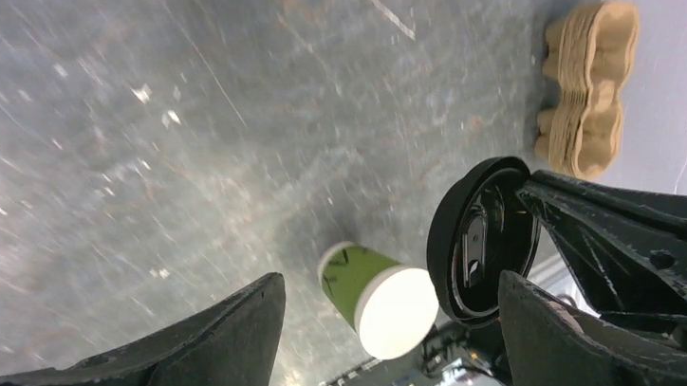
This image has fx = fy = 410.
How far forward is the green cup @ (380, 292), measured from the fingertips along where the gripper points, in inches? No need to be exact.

I'd say 4 inches.

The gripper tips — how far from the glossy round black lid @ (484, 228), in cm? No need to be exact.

Something like 9 centimetres.

